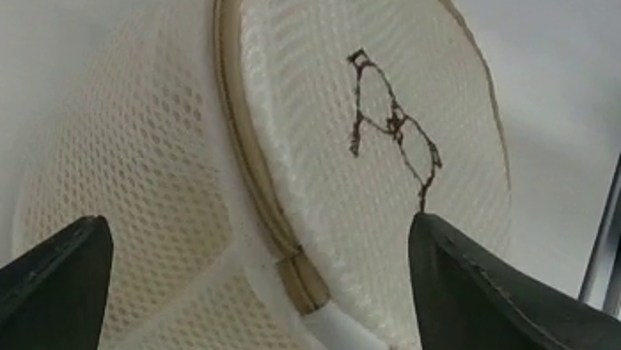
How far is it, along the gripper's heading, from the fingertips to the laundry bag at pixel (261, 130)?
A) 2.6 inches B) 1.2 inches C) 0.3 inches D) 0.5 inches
B
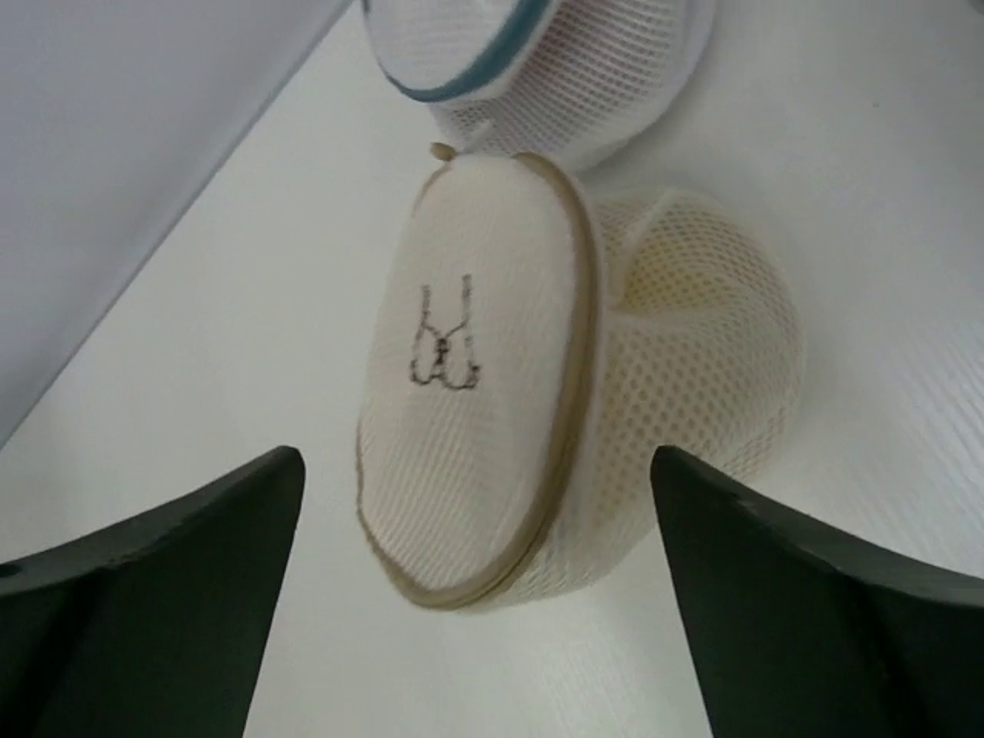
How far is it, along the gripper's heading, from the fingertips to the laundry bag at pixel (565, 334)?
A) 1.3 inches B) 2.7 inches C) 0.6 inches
A
